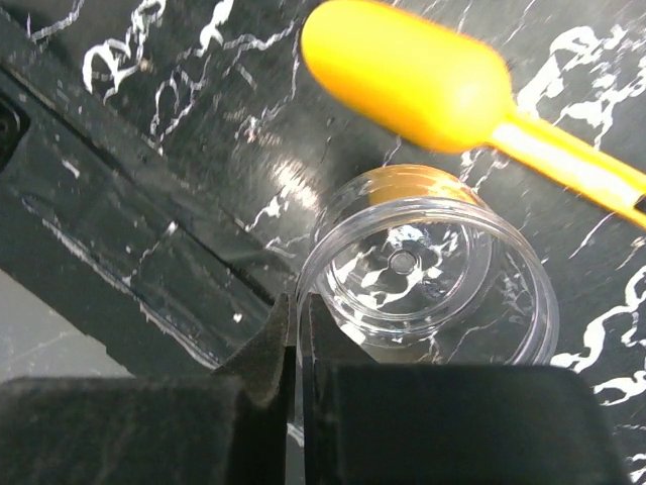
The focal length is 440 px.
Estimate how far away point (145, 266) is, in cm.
30.8
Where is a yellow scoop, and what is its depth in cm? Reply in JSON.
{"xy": [418, 76], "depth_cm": 21.4}
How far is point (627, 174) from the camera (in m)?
0.228
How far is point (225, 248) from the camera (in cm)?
30.0
